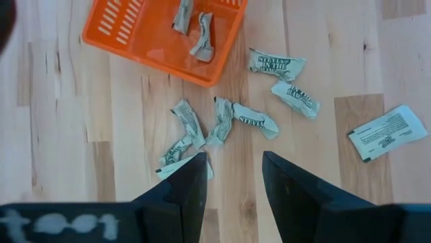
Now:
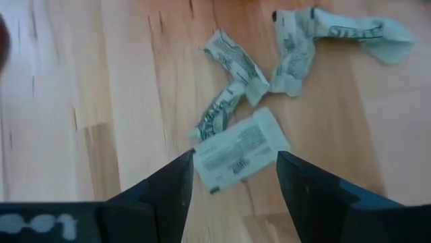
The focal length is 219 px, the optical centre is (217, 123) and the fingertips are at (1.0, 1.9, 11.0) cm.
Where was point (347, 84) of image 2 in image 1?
[247, 146]
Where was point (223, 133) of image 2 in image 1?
[179, 162]
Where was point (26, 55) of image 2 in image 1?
[52, 82]
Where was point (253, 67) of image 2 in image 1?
[198, 129]
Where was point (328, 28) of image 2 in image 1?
[239, 116]
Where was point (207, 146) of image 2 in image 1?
[168, 168]
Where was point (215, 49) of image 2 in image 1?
[179, 113]
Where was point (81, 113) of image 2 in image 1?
[90, 131]
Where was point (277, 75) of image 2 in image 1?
[210, 135]
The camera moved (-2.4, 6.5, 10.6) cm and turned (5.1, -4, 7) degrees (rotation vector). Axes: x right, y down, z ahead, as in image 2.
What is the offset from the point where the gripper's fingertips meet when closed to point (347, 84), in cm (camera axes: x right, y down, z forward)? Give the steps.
Same point in image 1: (247, 146)
Lens distortion: small
With the camera's turn undone = (247, 146) rotated by (-5.1, 4, -7) degrees = (267, 161)
Disparity in x = 267 − 347 = -80 px
Pixels from centre = 267 − 217 = 50 px
Depth = (focal length × move right − pixels from centre × move ahead) ÷ disparity = (219 × (-2.4) − 50 × 10.6) ÷ (-80) = (-525.6 − 530) ÷ (-80) = -1055.6 ÷ (-80) = 13.2 cm
Right of the camera = (x − centre x) × depth ÷ focal length = (347 − 217) × 13.2 ÷ 219 = 7.8 cm
Down from the camera = (y − centre y) × depth ÷ focal length = (84 − 123) × 13.2 ÷ 219 = -2.4 cm
From the fingertips = (right, down, depth) − fingertips = (7.8, -2.4, 13.2) − (1.0, 1.9, 11.0) = (6.8, -4.3, 2.2) cm
Between the fingers? no
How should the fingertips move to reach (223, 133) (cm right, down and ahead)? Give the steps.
Same point in image 1: (179, 162)
Lens distortion: small
With the camera's turn undone = (179, 162) rotated by (-5.1, 4, -7) degrees = (200, 186)
Disparity in y = 186 − 133 = 53 px
Pixels from centre = 186 − 123 = 63 px
Depth = (focal length × move down − pixels from centre × move ahead) ÷ disparity = (219 × 6.5 − 63 × 10.6) ÷ 53 = (1423.5 − 667.8) ÷ 53 = 755.7 ÷ 53 = 14.3 cm
Right of the camera = (x − centre x) × depth ÷ focal length = (223 − 217) × 14.3 ÷ 219 = 0.4 cm
Down from the camera = (y − centre y) × depth ÷ focal length = (133 − 123) × 14.3 ÷ 219 = 0.7 cm
From the fingertips = (right, down, depth) − fingertips = (0.4, 0.7, 14.3) − (1.0, 1.9, 11.0) = (-0.6, -1.2, 3.3) cm
Between the fingers? no
